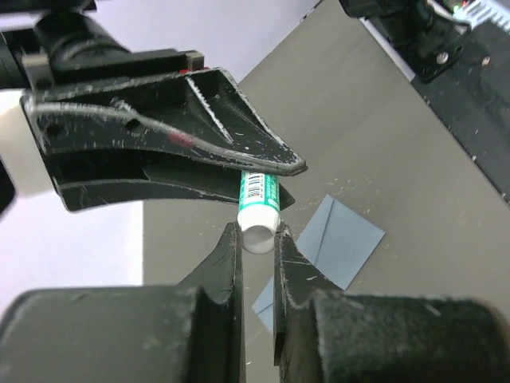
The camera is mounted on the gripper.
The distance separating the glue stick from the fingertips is 2.1 cm.
